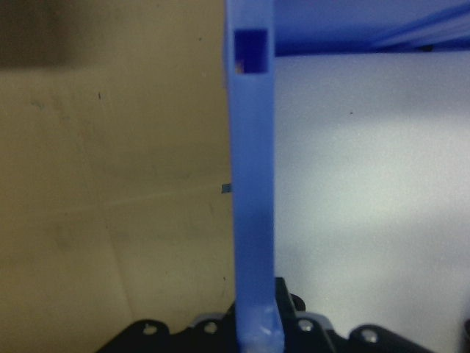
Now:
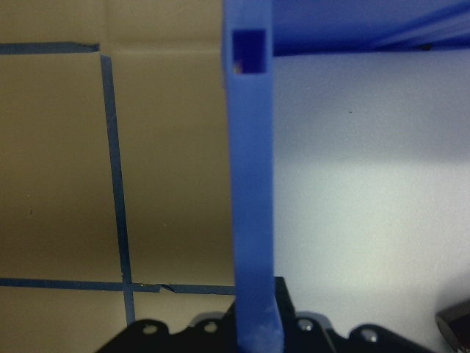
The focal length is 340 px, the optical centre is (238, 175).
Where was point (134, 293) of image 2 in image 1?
out of view
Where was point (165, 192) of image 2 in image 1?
out of view
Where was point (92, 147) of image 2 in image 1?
out of view
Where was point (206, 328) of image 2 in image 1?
on the gripper
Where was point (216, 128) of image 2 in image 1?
out of view
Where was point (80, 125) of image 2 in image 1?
out of view
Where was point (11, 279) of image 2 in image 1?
out of view
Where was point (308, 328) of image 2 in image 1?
on the gripper
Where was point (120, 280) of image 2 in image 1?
out of view
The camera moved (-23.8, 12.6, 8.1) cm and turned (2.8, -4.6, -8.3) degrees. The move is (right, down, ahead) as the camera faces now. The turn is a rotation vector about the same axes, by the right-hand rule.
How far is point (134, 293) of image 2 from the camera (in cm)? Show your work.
Same point in image 1: out of view, so can't triangulate
Depth ≈ 35.8 cm
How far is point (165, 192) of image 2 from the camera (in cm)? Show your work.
Same point in image 1: out of view, so can't triangulate
Depth ≈ 33.1 cm
